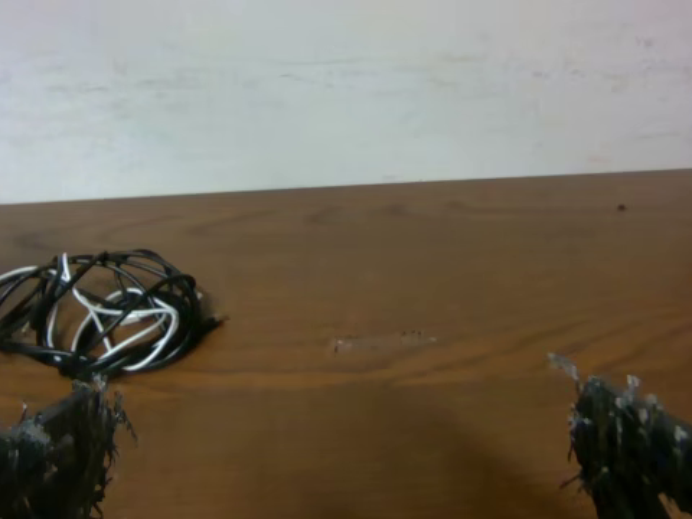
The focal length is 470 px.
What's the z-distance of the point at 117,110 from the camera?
Around 21.7 inches.
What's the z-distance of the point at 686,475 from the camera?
Around 2.6 inches.
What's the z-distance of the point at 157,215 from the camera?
Around 22.1 inches.
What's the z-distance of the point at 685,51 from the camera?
Around 22.2 inches.
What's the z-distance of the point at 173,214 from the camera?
Around 22.1 inches.
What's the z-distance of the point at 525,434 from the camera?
Around 11.3 inches.
